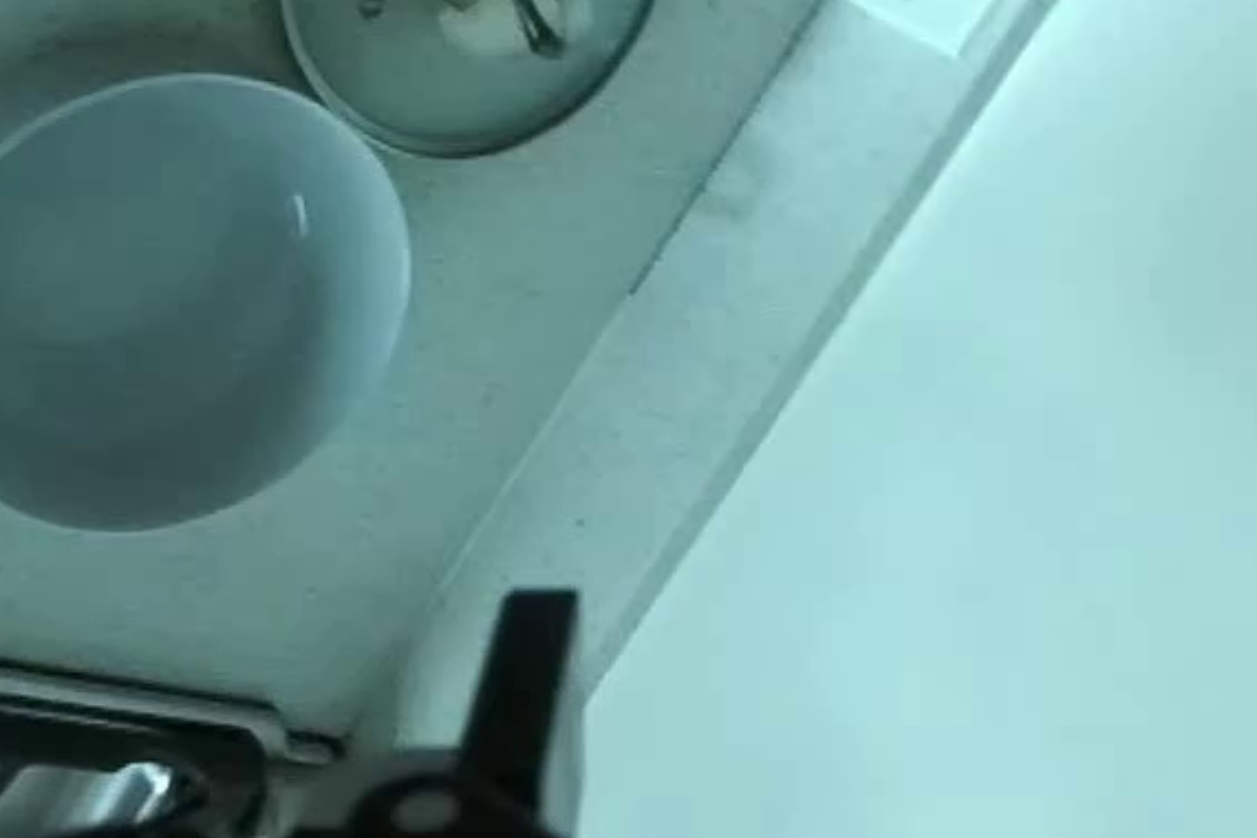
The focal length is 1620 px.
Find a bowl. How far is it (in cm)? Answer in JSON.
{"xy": [146, 259], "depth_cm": 59.5}
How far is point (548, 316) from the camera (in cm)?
73.9
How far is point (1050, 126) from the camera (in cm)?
67.0
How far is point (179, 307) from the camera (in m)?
0.61
